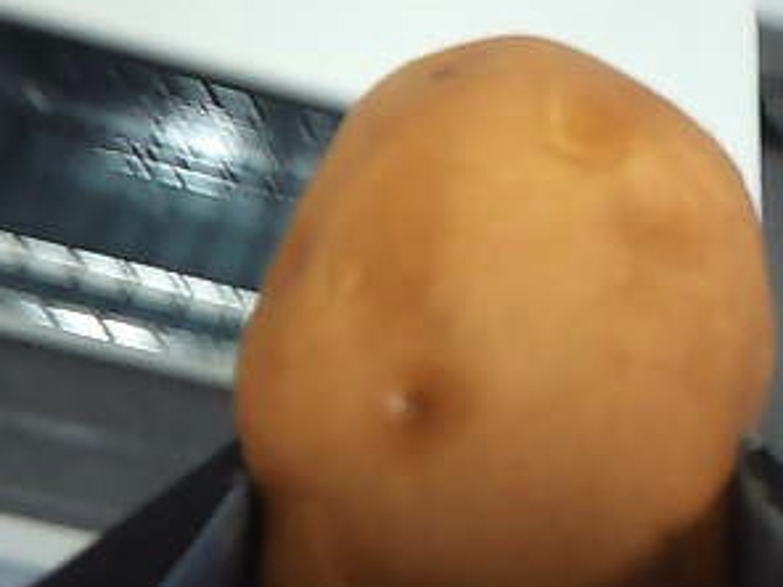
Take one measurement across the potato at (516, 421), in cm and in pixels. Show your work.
Physical span: about 4.9 cm
Opposite edges: (241, 374), (733, 458)
Span in the image = sqrt((733 - 241)^2 + (458 - 374)^2) = 499 px
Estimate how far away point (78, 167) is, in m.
0.615
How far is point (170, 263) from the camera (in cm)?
58.7
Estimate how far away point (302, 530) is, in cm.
11.1
